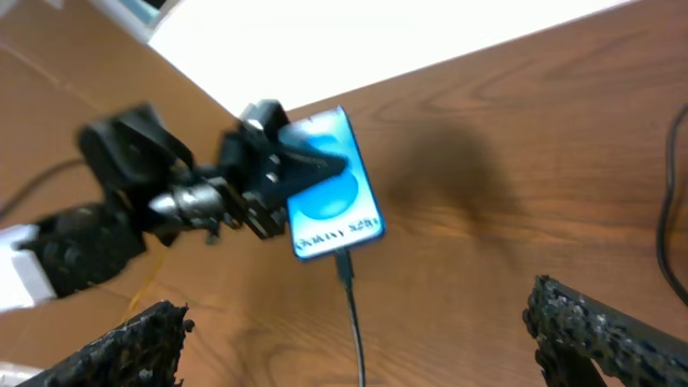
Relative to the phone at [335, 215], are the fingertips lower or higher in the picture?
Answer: The fingertips are lower in the picture.
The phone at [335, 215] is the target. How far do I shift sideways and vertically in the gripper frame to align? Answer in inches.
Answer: You'd move 0.2 inches to the left and 2.5 inches down.
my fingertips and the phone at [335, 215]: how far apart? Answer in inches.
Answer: Looks like 7.3 inches.
